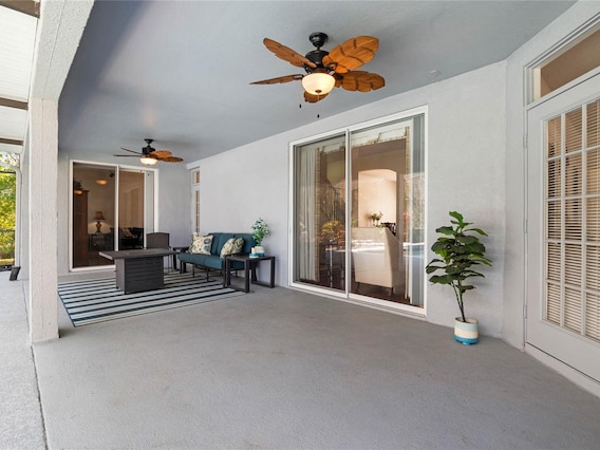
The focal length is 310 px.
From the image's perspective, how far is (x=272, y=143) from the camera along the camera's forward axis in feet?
19.0

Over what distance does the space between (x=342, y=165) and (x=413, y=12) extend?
249cm

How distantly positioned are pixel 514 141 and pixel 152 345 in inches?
152

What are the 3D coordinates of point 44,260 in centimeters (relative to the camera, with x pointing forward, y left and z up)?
(308, 247, -34)

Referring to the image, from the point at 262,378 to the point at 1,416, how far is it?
1.54 meters

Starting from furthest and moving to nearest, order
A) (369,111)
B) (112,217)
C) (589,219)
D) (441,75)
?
1. (112,217)
2. (369,111)
3. (441,75)
4. (589,219)

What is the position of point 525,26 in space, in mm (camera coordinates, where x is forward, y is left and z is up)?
(2523, -1835, 1610)

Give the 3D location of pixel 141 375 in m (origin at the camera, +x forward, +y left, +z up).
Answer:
(2.37, 1.19, -1.12)

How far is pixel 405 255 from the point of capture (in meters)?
3.91

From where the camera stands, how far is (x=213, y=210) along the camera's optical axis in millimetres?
7372

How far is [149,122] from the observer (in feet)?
16.3

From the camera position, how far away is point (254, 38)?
268cm

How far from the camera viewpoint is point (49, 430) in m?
1.75

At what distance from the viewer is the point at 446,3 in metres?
2.25

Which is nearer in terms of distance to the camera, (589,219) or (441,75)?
(589,219)

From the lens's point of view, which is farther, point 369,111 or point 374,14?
point 369,111

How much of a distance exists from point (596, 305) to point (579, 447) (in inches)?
40.5

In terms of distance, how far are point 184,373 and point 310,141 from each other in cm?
387

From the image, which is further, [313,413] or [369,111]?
[369,111]

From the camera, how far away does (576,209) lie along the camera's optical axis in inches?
91.9

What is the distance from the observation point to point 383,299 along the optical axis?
13.7 ft

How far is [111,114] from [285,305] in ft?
12.2

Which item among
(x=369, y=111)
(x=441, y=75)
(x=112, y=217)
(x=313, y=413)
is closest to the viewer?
(x=313, y=413)
